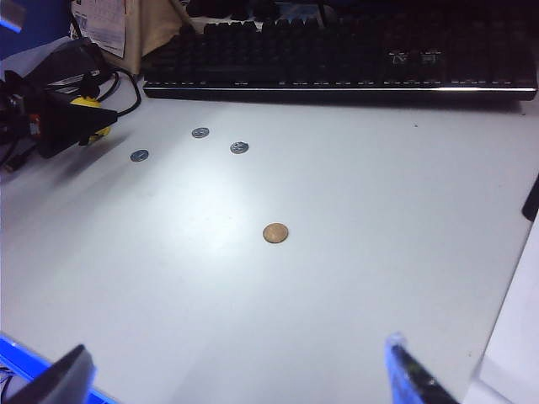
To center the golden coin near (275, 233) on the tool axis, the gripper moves 0.2 in to the right and 3.9 in down.
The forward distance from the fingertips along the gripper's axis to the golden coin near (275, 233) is 7.1 in.
